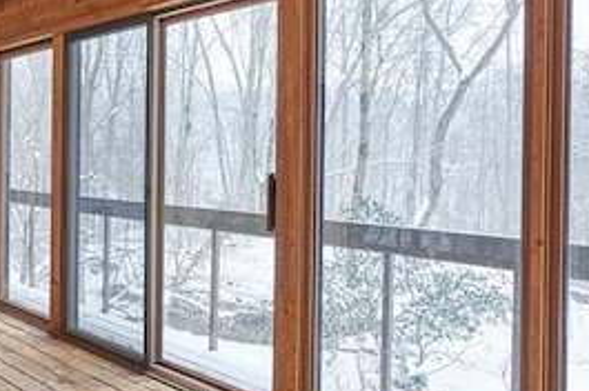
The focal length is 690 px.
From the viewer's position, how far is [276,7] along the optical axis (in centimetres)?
302

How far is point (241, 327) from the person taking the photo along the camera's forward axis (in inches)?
137

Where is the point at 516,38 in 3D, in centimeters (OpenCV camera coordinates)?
(69, -52, 245)

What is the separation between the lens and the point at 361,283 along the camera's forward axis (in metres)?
2.88

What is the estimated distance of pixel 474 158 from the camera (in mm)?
2573

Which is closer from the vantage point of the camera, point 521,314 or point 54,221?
point 521,314

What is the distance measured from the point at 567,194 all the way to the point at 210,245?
1751mm

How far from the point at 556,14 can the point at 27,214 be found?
3.63 metres

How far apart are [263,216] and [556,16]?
1.49m

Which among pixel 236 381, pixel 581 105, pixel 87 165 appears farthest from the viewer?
pixel 87 165

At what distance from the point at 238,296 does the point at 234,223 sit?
367mm

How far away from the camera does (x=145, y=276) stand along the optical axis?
12.2ft

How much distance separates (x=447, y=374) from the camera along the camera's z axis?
2.75 m

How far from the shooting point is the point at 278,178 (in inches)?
117

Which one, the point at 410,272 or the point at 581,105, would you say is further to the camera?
the point at 410,272

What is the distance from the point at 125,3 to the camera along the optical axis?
3.62 m

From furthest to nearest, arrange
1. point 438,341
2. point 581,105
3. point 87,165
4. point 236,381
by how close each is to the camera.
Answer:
1. point 87,165
2. point 236,381
3. point 438,341
4. point 581,105

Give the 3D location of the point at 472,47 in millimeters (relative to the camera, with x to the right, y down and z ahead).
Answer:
(588, -519, 2581)

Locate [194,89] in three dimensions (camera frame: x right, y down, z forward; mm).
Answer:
(-515, -542, 3501)

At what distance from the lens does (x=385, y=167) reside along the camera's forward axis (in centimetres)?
279

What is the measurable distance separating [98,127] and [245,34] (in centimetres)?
124

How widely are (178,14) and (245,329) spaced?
1.62 m

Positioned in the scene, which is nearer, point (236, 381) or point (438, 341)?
point (438, 341)
